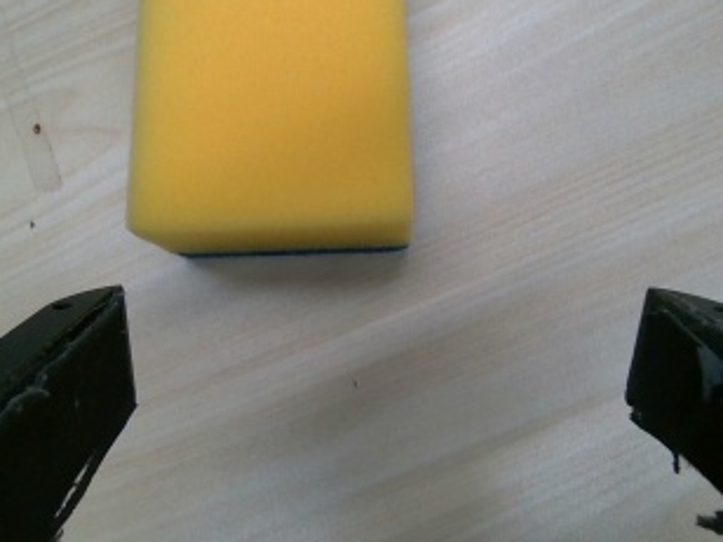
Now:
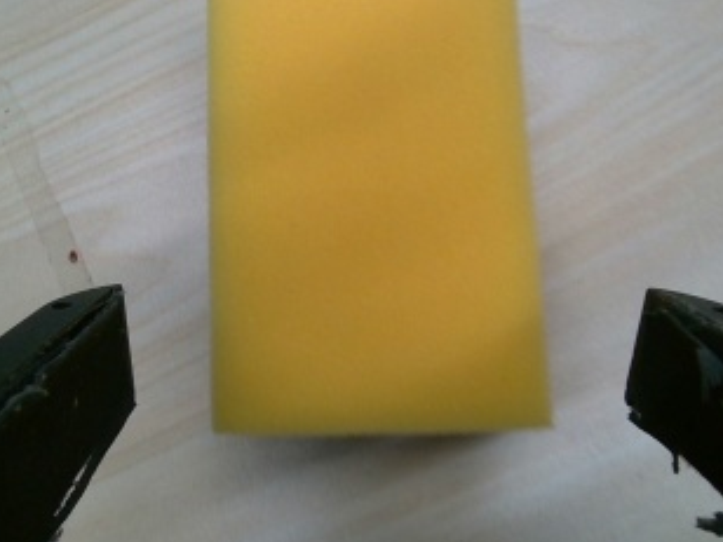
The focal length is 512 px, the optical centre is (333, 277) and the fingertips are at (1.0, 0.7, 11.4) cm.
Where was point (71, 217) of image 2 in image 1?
[37, 96]
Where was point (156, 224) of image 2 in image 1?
[108, 100]
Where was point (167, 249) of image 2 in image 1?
[116, 119]
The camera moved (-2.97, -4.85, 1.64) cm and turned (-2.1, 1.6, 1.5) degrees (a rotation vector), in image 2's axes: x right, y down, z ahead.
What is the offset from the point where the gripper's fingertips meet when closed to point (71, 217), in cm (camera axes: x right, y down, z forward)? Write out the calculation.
Match in image 1: (37, 96)
Lens distortion: small
With the camera's turn undone = (37, 96) rotated by (2.1, -1.6, -1.5) degrees = (8, 80)
Disparity in y = 80 - 217 = -137 px
Pixels from centre = 80 - 277 = -197 px
Depth = (focal length · move down - pixels from centre · move ahead) / disparity = (512 · (-4.85) - (-197) · 1.64) / (-137) = (-2483.2 - (-323.08)) / (-137) = -2160.12 / (-137) = 15.8 cm
Right of the camera = (x - centre x) · depth / focal length = (71 - 333) · 15.8 / 512 = -8.1 cm
Down from the camera = (y - centre y) · depth / focal length = (217 - 277) · 15.8 / 512 = -1.9 cm
Offset = (right, down, depth) - fingertips = (-8.1, -1.9, 15.8) - (1.0, 0.7, 11.4) = (-9.1, -2.6, 4.4) cm
Between the fingers? no
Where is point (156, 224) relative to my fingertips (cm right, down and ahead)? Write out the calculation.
Match in image 1: (108, 100)
Lens distortion: small
With the camera's turn undone = (108, 100) rotated by (2.1, -1.6, -1.5) degrees = (83, 83)
Disparity in y = 83 - 224 = -141 px
Pixels from centre = 83 - 277 = -194 px
Depth = (focal length · move down - pixels from centre · move ahead) / disparity = (512 · (-4.85) - (-194) · 1.64) / (-141) = (-2483.2 - (-318.16)) / (-141) = -2165.04 / (-141) = 15.4 cm
Right of the camera = (x - centre x) · depth / focal length = (156 - 333) · 15.4 / 512 = -5.3 cm
Down from the camera = (y - centre y) · depth / focal length = (224 - 277) · 15.4 / 512 = -1.6 cm
Offset = (right, down, depth) - fingertips = (-5.3, -1.6, 15.4) - (1.0, 0.7, 11.4) = (-6.3, -2.3, 4.0) cm
Between the fingers? no
